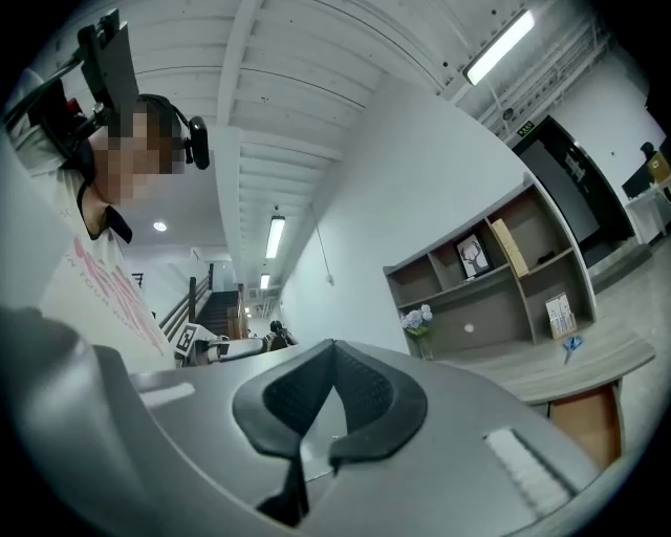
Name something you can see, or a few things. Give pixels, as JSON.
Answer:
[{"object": "scissors", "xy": [567, 344]}]

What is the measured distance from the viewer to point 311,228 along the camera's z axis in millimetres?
2443

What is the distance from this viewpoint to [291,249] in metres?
3.473

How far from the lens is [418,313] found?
28.62 inches

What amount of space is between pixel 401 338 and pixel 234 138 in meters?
2.192

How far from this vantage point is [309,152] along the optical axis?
1.486 m

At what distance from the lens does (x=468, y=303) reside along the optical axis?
65.4 centimetres

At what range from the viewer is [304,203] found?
7.994ft

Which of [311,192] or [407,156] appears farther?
[311,192]

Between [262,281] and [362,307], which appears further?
[262,281]

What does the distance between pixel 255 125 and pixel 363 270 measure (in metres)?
1.787

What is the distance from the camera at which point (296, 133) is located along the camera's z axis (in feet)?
4.544

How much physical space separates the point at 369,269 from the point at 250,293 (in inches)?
172.54

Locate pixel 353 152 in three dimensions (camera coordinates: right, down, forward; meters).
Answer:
(0.190, -1.148, 1.457)

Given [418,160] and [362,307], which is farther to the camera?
[362,307]

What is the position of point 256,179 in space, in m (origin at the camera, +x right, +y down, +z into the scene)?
(-1.033, -1.077, 1.805)

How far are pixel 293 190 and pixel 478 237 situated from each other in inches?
87.29

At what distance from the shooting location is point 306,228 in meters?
2.632
